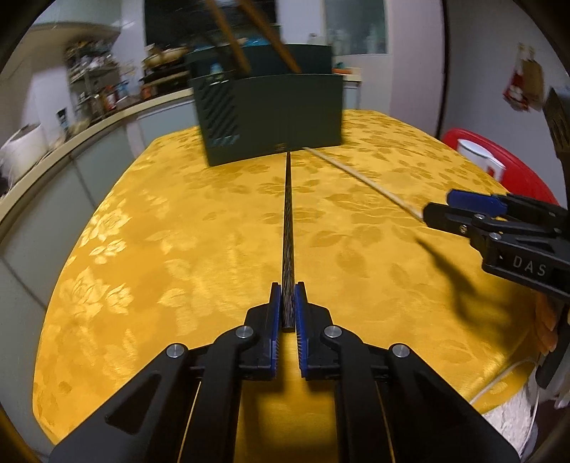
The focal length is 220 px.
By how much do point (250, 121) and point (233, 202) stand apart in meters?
0.124

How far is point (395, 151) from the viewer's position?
301mm

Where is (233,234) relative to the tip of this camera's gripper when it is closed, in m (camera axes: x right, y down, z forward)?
(-0.041, -0.036, 0.044)

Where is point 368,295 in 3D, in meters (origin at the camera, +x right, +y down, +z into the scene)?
(0.052, 0.037, 0.127)

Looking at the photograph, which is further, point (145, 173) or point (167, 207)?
point (145, 173)

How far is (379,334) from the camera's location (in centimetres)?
10.7

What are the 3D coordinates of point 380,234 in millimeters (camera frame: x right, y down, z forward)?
(78, -2, 166)

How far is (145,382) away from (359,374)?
65 mm

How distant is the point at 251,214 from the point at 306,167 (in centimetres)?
10.7

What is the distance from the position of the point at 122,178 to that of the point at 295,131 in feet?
0.995

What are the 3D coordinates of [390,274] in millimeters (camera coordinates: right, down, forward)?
(73, 26, 137)

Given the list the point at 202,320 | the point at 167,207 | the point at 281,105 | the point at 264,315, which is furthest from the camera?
the point at 281,105

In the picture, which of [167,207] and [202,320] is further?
[167,207]

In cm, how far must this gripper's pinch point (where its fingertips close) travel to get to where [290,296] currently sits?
0.5

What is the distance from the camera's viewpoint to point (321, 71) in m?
0.262

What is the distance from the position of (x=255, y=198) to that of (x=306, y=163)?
0.313 feet

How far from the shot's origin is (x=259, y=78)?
21.7 cm

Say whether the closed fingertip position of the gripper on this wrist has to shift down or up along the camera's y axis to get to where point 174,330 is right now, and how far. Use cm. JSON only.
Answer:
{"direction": "down", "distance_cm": 2.3}

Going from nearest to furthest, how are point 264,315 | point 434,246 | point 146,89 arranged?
point 264,315 < point 434,246 < point 146,89

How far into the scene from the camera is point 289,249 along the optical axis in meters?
0.156

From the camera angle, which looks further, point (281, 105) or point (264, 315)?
point (281, 105)

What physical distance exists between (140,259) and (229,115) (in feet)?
0.652

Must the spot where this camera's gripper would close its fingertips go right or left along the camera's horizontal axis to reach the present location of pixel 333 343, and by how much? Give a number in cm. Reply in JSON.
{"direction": "right", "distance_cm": 1.8}

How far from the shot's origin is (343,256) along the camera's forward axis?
0.499 ft

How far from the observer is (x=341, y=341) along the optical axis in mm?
69

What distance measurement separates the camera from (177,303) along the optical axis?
12.9 cm

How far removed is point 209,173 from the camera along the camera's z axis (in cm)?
26.6
